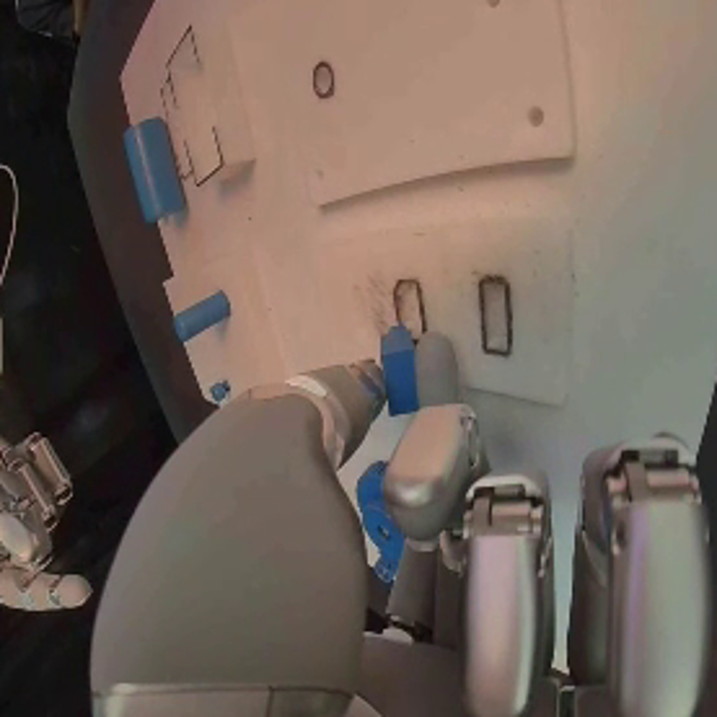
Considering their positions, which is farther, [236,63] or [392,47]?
[236,63]

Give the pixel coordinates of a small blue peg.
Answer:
(397, 368)

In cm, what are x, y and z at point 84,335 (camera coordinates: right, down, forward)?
(-73.5, -7.9, 79.8)

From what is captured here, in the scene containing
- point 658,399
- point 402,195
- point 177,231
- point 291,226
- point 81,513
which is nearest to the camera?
point 658,399

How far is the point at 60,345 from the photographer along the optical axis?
2.525 ft

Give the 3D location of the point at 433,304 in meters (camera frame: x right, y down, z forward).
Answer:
(0.030, -0.018, 0.140)

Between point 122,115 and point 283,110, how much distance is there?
28.1 centimetres

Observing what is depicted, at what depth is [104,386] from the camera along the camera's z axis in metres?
0.865

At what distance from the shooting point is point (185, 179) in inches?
9.58

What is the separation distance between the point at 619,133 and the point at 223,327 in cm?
25.8

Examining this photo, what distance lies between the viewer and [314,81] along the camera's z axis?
0.138 m

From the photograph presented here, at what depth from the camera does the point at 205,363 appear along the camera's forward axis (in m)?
0.314

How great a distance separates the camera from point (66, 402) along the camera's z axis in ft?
2.596

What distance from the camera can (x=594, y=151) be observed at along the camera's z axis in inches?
3.49

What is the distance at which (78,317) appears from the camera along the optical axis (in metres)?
0.777

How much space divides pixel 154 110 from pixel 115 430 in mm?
921

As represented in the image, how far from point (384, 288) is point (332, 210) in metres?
0.041

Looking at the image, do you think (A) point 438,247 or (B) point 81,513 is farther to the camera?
(B) point 81,513
